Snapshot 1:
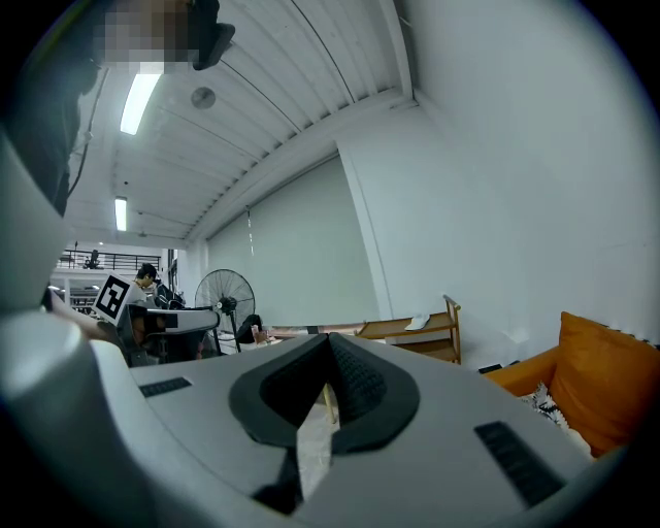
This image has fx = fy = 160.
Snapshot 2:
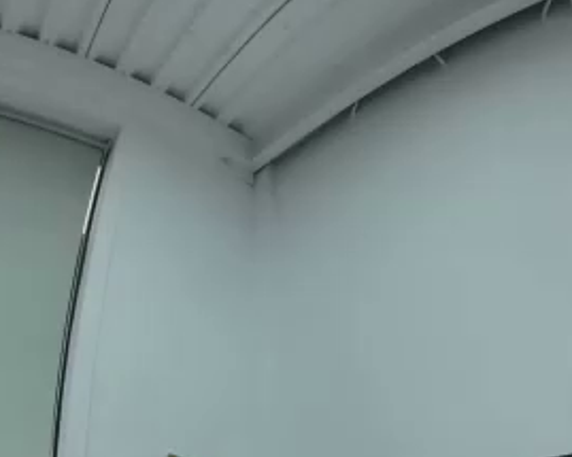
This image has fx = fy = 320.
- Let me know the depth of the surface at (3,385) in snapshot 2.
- 0.96 m
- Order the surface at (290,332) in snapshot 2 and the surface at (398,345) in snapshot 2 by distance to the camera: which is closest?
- The surface at (398,345) in snapshot 2
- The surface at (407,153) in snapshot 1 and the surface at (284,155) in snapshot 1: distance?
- 1.43 m
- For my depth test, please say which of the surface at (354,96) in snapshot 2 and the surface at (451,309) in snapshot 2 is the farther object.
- The surface at (354,96) in snapshot 2
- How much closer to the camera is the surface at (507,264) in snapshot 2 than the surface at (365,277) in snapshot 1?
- 0.34 m
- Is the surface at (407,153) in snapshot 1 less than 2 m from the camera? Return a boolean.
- True
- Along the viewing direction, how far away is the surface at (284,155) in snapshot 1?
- 1.70 m
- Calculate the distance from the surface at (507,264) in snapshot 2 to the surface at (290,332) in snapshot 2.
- 1.08 m
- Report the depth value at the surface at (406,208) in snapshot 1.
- 1.17 m
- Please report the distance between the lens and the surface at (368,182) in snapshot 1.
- 1.32 m
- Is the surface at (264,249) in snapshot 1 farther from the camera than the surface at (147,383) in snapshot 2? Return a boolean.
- True
